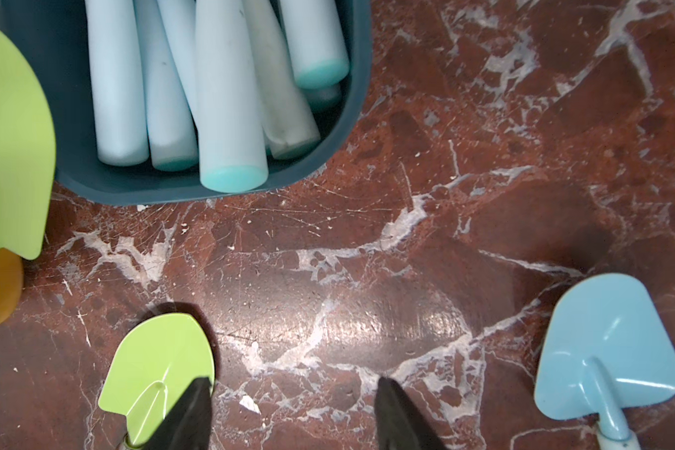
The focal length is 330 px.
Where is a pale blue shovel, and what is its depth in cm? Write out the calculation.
Pixel: (610, 365)
Endpoints: (539, 367), (671, 397)
Apparent span = sqrt((671 - 539)**2 + (397 - 367)**2) = 135 px
Real span ~ 7.3 cm
Depth = focal length * real span / apparent span = 330 * 7.3 / 135 = 17.8 cm
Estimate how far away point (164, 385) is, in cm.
24.7
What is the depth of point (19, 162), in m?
0.152
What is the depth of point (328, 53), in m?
0.142
